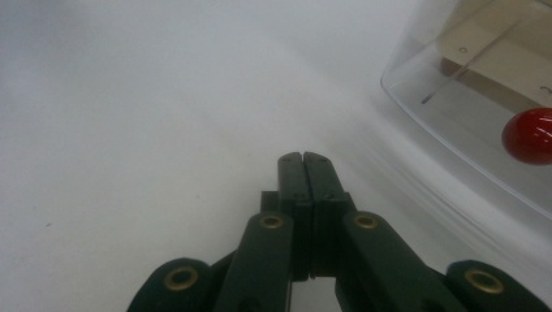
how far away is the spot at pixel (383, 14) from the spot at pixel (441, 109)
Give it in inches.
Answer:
3.9 inches.
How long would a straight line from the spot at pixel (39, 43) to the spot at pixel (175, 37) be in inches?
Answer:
3.2 inches.
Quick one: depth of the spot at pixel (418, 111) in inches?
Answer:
6.6 inches.
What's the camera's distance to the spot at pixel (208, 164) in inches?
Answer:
5.4 inches.
